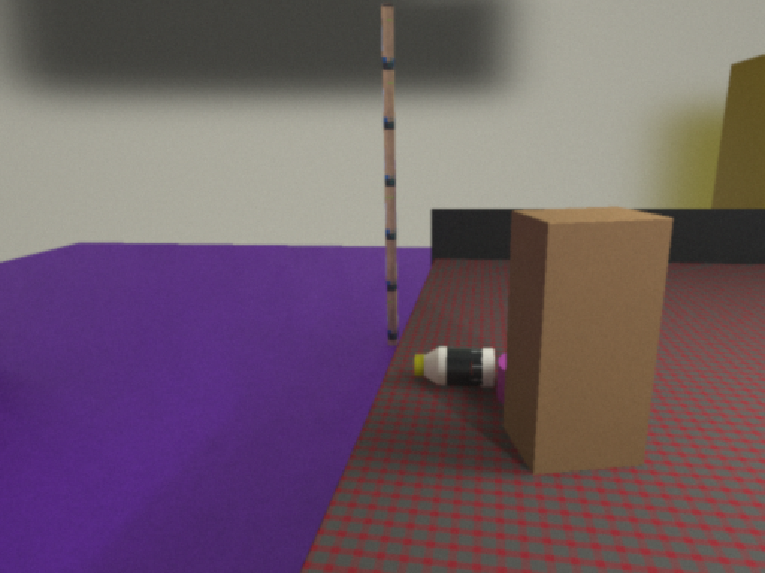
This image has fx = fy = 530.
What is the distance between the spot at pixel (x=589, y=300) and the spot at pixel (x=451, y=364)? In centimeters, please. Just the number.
26
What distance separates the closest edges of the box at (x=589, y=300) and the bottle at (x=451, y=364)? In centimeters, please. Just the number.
8
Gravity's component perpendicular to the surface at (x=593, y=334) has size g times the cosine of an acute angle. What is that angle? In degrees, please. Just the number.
90
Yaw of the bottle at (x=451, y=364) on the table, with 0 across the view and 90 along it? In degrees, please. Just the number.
8
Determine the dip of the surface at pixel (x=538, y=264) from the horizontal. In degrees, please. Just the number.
90
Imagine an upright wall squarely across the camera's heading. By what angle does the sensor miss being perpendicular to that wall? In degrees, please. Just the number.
75
